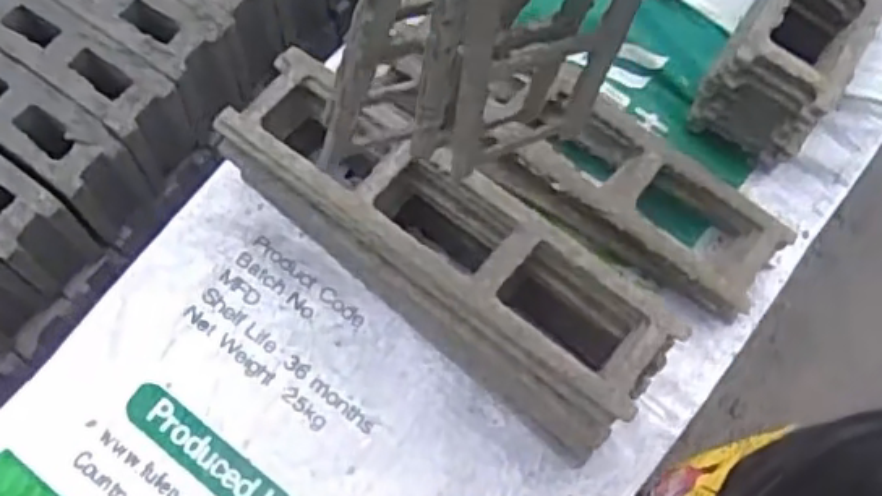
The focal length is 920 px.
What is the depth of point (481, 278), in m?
0.691
